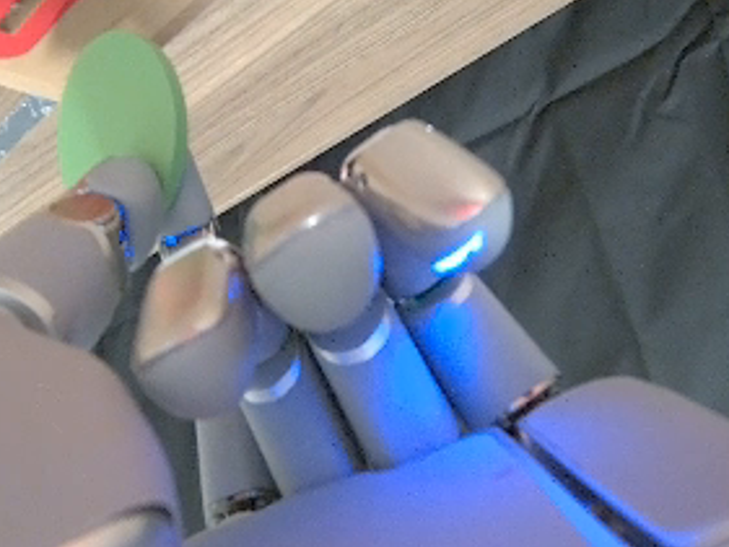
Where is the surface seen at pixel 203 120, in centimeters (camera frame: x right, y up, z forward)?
(-11.7, 9.9, 41.5)

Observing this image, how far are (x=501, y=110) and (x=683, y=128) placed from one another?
0.131 meters

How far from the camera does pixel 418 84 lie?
1.625 ft

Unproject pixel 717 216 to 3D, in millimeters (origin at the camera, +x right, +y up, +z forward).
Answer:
(252, 34, 459)

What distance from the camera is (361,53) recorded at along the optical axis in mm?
415

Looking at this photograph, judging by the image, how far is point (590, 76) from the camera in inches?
19.24

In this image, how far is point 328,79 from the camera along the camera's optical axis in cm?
43.1

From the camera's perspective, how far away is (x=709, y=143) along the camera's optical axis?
0.460 m

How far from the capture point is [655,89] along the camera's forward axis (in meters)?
0.472

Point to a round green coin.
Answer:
(120, 110)

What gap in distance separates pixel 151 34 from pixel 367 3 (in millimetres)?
216

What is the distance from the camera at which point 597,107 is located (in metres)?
0.487

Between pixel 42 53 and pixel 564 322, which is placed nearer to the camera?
pixel 42 53

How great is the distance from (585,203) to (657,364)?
0.129 m

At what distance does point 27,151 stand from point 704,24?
47.3cm

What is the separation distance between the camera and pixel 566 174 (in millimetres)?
497
